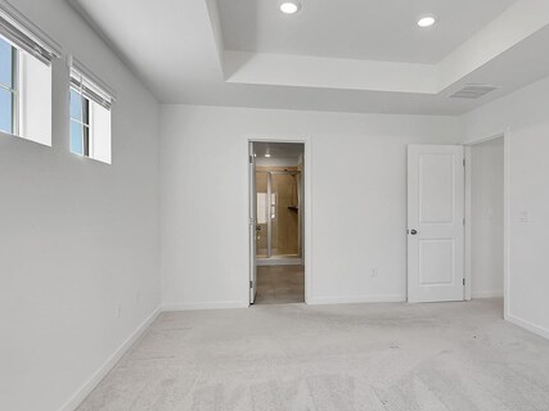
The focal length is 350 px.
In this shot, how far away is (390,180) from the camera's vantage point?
4.26m

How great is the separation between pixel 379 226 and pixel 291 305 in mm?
1481

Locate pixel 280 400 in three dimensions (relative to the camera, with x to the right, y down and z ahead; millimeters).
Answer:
(51, 1199, 2106)

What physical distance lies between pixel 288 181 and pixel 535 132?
6.10 meters

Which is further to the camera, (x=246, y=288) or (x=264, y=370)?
(x=246, y=288)

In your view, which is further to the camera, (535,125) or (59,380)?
(535,125)

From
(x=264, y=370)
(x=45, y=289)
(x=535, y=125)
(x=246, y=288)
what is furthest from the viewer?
(x=246, y=288)

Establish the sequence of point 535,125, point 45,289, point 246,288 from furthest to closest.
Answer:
point 246,288, point 535,125, point 45,289

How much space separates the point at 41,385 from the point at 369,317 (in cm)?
281

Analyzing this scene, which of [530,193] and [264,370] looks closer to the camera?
[264,370]

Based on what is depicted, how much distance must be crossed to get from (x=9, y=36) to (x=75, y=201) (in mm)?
908

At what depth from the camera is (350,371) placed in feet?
7.91

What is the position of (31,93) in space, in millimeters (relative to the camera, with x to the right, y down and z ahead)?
(-1238, -579, 1988)

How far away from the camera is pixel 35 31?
1.85 metres

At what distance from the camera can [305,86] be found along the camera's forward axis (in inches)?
134

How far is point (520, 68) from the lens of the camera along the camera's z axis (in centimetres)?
276

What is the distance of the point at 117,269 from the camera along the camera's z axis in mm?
2891

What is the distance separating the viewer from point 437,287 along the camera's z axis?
411 centimetres

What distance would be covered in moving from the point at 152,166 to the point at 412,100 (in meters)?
2.92

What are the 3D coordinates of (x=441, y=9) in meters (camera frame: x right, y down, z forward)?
(1.27, -1.48, 2.50)

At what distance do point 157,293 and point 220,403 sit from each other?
84.8 inches

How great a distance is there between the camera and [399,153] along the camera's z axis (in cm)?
427

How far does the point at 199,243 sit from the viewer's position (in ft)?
13.9
